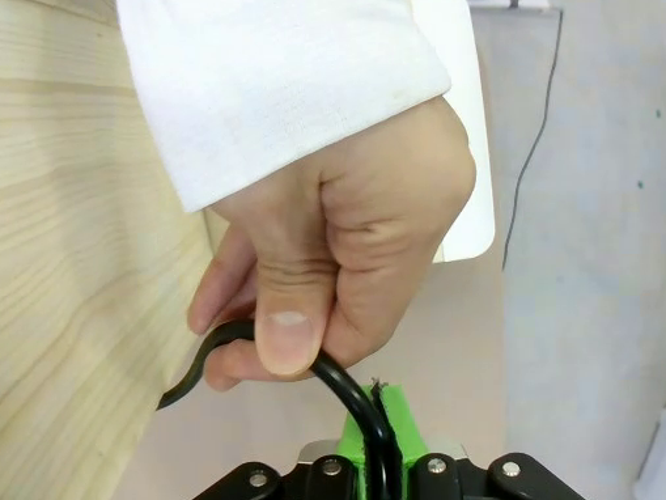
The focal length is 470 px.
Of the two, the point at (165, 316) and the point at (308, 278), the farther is the point at (165, 316).
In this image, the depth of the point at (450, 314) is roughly 41.1 centimetres.
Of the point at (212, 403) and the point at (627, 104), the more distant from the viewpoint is the point at (627, 104).
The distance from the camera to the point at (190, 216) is 30.3 centimetres.
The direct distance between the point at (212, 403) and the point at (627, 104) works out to 140.3 centimetres.
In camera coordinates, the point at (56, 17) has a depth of 15.1 centimetres.
